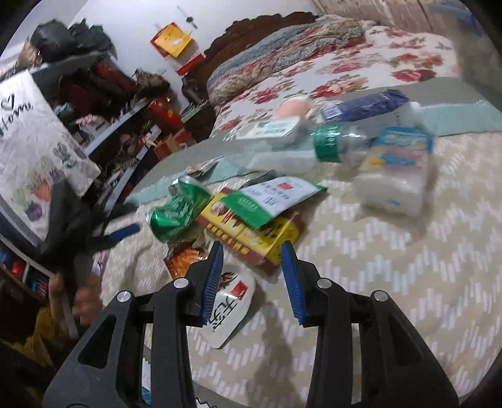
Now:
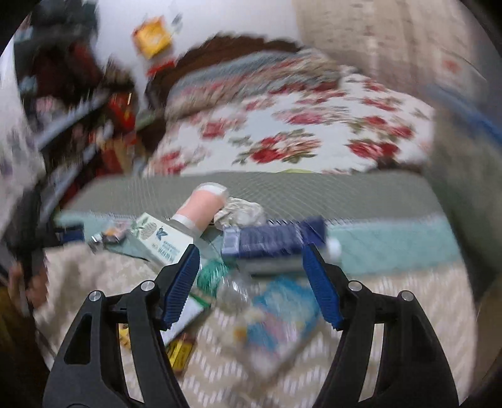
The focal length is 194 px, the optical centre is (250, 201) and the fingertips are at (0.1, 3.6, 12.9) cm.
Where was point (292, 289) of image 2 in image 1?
[401, 131]
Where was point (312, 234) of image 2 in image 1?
[395, 96]
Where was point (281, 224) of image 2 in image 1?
[368, 95]
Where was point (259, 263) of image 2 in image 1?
[364, 122]
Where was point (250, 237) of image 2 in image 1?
[347, 106]
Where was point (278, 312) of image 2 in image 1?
[401, 143]
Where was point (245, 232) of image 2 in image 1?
[342, 105]
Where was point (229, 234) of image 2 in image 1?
[328, 109]
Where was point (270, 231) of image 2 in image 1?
[362, 100]
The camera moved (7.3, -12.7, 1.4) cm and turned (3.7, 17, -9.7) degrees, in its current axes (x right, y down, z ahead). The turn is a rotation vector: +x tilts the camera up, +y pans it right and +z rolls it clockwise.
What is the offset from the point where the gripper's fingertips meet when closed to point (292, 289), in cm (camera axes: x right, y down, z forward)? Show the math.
Same point in image 1: (401, 131)
Lens distortion: too large to triangulate
Depth ≈ 17.5 cm
Right of the camera ≈ 4.2 cm
Down from the camera ≈ 8.7 cm
Offset = (right, down, depth) - fingertips = (4.2, 8.7, 17.5) - (0.1, 3.6, 12.9) = (4.1, 5.1, 4.6) cm
Between the fingers? no
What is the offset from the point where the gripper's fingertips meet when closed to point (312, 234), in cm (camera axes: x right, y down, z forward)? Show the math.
Same point in image 1: (395, 96)
Lens distortion: too large to triangulate
Depth ≈ 20.2 cm
Right of the camera ≈ 6.7 cm
Down from the camera ≈ 3.6 cm
Offset = (right, down, depth) - fingertips = (6.7, 3.6, 20.2) - (0.1, 3.6, 12.9) = (6.6, 0.0, 7.3) cm
Between the fingers? no
